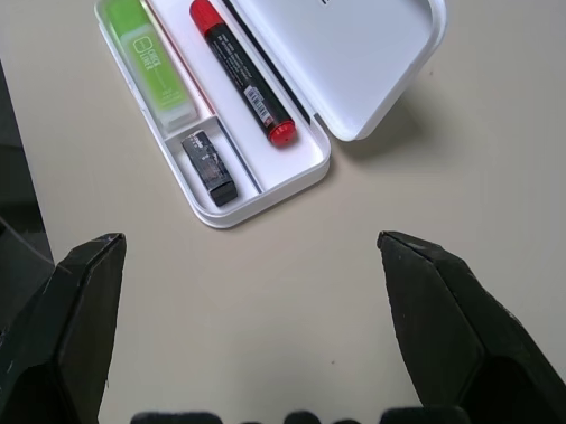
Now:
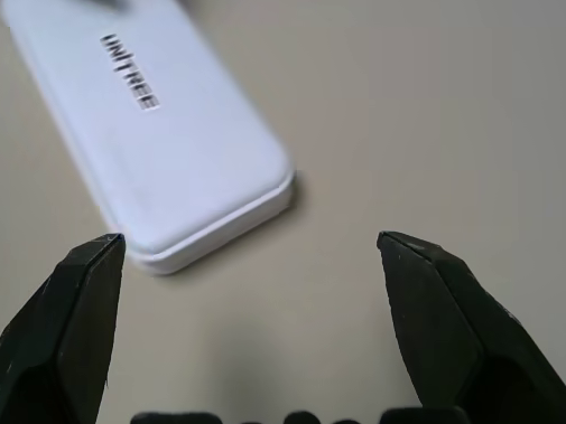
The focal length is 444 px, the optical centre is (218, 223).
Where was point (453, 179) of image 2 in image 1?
[474, 153]
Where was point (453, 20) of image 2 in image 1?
[483, 13]
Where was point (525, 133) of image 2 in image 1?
[541, 115]
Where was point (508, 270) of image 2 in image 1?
[518, 231]
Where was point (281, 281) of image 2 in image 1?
[321, 234]
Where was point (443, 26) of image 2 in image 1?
[473, 18]
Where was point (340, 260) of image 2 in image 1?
[371, 218]
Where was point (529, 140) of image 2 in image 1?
[545, 121]
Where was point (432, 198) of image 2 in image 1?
[454, 169]
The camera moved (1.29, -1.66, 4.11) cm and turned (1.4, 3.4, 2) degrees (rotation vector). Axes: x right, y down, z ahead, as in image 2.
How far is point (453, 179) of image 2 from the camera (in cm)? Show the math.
Match in image 1: (474, 153)
Lens distortion: small
With the camera's turn undone = (474, 153) rotated by (-1.4, -3.4, -2) degrees = (437, 158)
Parallax in y = 158 − 179 = -21 px
Pixels from centre = 158 − 223 = -65 px
Depth = (focal length × move down − pixels from centre × move ahead) ÷ parallax = (444 × (-1.66) − (-65) × 4.11) ÷ (-21) = (-737.04 − (-267.15)) ÷ (-21) = -469.89 ÷ (-21) = 22.4 cm
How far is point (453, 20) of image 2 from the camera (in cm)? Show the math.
Match in image 1: (483, 13)
Lens distortion: small
With the camera's turn undone = (483, 13) rotated by (-1.4, -3.4, -2) degrees = (439, 24)
Parallax in x = 439 − 453 = -14 px
Pixels from centre = 439 − 218 = 221 px
Depth = (focal length × move right − pixels from centre × move ahead) ÷ parallax = (444 × 1.29 − 221 × 4.11) ÷ (-14) = (572.76 − 908.31) ÷ (-14) = -335.55 ÷ (-14) = 24.0 cm
